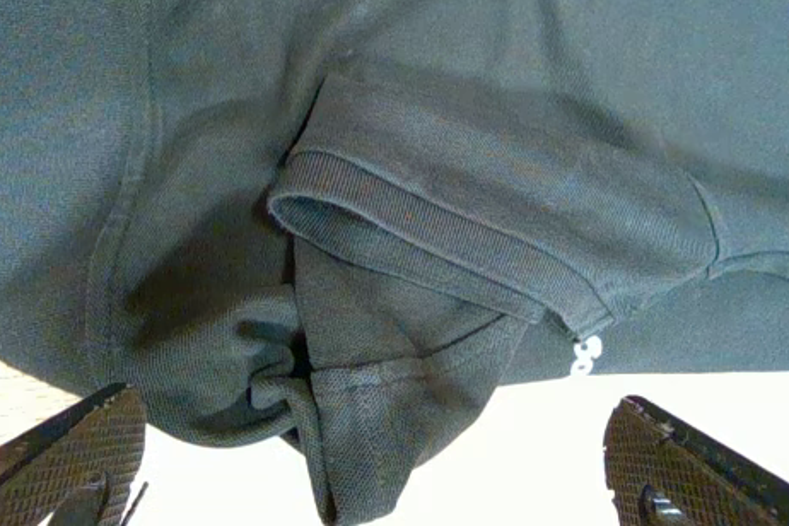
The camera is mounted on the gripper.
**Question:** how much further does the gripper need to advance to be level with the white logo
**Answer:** Approximately 11.5 cm.

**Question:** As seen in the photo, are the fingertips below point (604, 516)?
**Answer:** No.

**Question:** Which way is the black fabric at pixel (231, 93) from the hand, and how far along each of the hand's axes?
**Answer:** 5.2 cm left / 2.6 cm up / 12.6 cm forward.

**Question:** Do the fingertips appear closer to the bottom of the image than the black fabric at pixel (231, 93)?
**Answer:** Yes.

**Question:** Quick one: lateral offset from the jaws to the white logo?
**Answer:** 8.8 cm right.

